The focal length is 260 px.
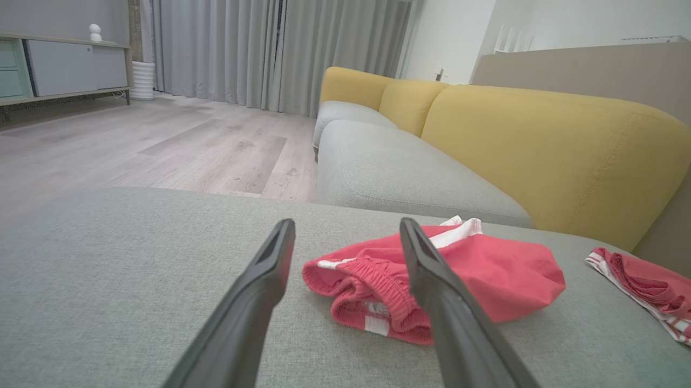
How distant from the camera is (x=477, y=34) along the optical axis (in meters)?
1.703

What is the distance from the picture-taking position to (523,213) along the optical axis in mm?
728

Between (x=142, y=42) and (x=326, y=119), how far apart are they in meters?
2.482

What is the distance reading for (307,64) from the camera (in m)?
3.257

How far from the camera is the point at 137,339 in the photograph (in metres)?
0.180

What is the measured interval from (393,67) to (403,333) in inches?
146.61

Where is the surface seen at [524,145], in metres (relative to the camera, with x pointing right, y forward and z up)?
(0.583, 0.844, 0.197)

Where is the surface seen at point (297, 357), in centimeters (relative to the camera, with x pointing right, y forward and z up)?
(-3.4, 19.0, -11.0)

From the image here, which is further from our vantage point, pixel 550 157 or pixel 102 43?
pixel 102 43

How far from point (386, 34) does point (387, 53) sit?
0.209m

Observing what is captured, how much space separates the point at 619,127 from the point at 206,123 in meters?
2.490

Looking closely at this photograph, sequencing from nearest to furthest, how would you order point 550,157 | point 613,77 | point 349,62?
point 550,157 → point 613,77 → point 349,62

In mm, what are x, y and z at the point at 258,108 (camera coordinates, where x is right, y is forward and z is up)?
(-1121, 3395, 1265)

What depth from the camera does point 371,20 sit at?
311.8 centimetres

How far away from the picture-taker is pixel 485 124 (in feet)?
3.496

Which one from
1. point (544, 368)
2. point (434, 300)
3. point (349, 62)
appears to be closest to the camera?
point (434, 300)

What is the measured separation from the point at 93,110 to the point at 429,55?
2.853 m

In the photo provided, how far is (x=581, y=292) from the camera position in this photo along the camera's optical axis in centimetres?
32.9

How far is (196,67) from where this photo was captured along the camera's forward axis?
3.120m

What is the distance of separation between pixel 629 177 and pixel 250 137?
213.7 centimetres

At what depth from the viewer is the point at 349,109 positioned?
210.0cm

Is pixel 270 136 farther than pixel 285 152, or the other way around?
pixel 270 136

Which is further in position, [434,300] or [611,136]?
[611,136]
